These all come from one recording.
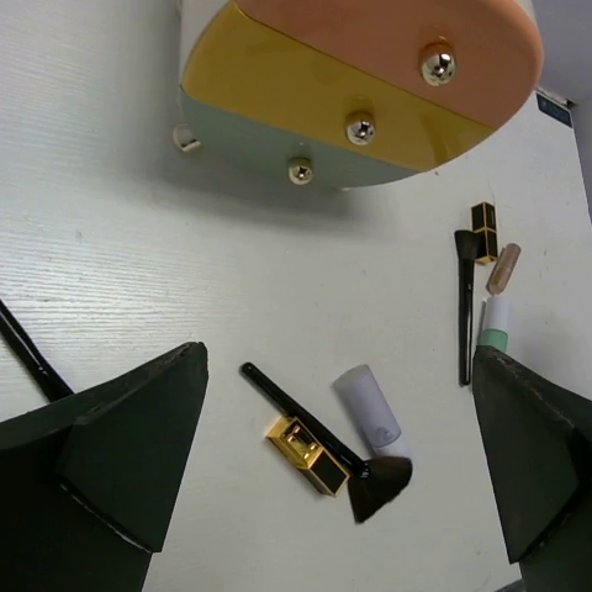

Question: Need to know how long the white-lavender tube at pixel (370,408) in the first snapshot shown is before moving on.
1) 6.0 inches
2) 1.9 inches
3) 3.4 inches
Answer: 3

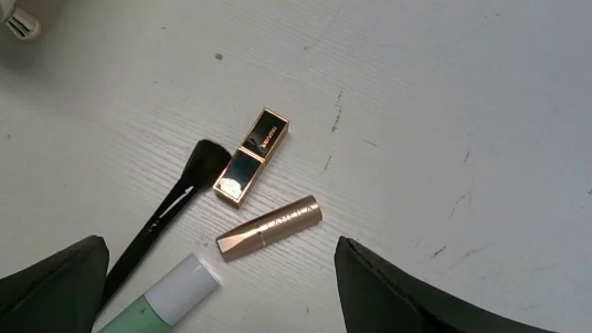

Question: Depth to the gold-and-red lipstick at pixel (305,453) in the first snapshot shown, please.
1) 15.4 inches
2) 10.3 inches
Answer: 1

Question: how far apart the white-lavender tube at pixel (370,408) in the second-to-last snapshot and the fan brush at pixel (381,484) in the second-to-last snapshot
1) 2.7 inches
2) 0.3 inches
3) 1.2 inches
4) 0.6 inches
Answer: 1

